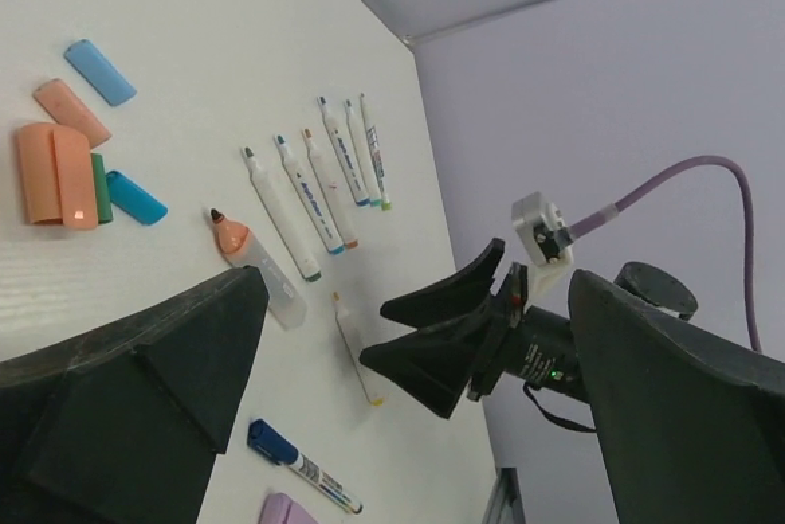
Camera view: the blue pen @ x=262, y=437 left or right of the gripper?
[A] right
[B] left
[B] left
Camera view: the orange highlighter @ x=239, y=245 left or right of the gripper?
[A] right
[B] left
[B] left
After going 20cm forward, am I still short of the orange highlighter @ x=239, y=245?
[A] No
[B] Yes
[A] No
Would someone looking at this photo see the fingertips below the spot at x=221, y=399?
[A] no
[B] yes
[A] no
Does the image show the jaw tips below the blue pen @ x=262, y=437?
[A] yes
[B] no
[B] no
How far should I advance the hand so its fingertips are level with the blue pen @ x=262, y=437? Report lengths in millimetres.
8mm.
